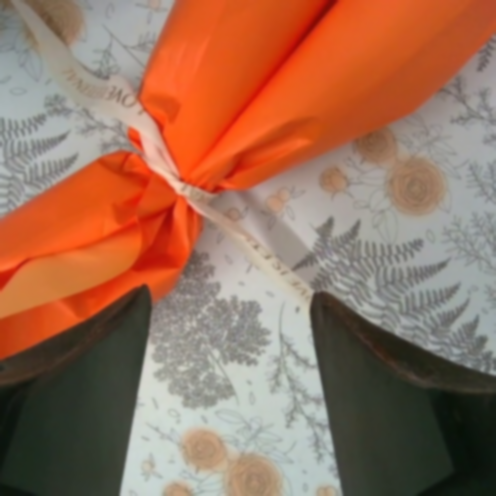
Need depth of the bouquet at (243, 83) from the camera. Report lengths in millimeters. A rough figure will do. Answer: Somewhere near 217 mm.
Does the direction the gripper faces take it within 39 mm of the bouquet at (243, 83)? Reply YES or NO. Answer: YES
